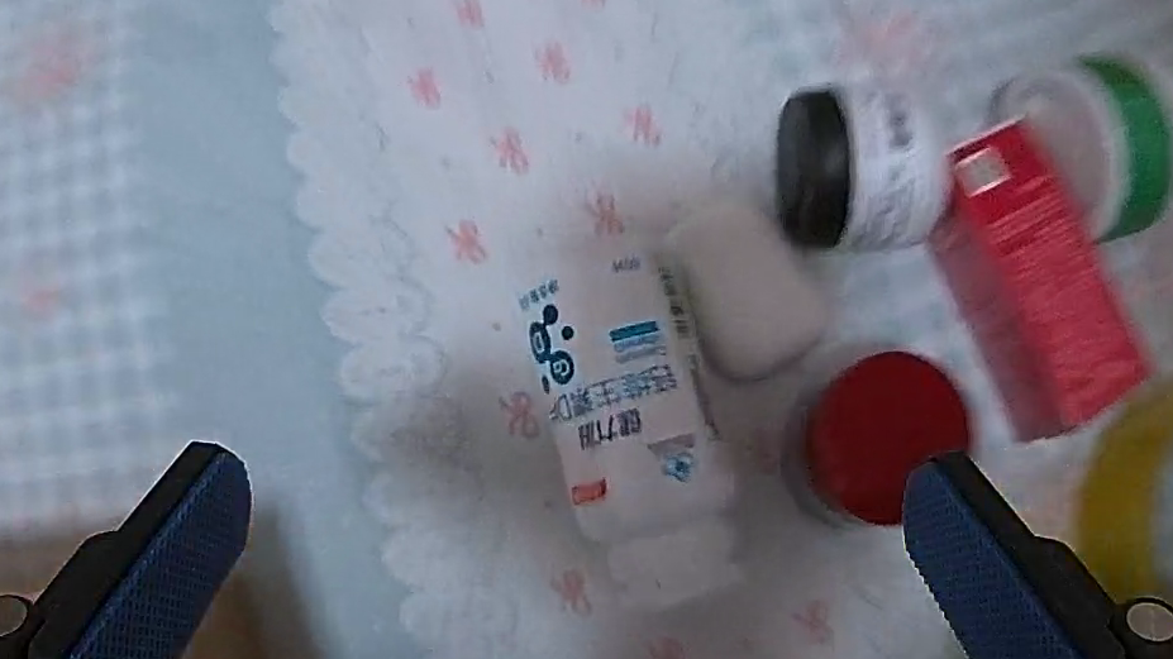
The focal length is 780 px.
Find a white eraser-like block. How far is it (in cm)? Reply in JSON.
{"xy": [743, 292], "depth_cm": 23.7}
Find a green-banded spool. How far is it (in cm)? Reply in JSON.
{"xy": [1130, 142], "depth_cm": 20.3}
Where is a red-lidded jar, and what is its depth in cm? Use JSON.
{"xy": [883, 433], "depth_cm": 19.6}
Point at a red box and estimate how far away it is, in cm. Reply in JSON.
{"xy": [1042, 282], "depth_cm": 20.7}
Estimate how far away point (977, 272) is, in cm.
22.0
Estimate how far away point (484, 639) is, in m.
0.207
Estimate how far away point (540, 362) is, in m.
0.206
